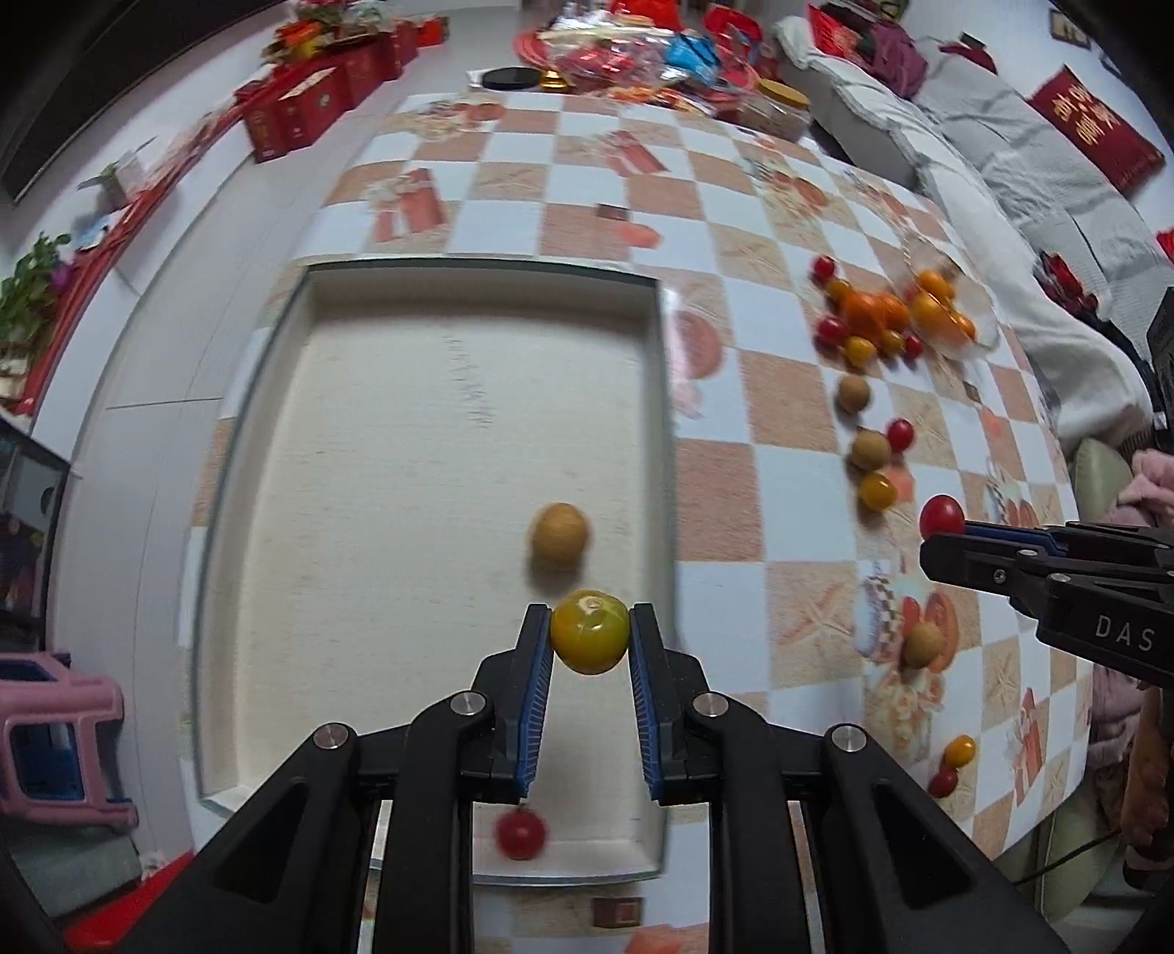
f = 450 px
Input: Discarding the one that sits lower in the picture, which of the red cherry tomato seen at (x=521, y=835) or the tan longan is kept?
Output: the tan longan
Input: Cropping away the upper part of the picture bit by bit, which of the red cherry tomato seen at (x=521, y=835) or the tan longan is the last to remain?
Output: the red cherry tomato
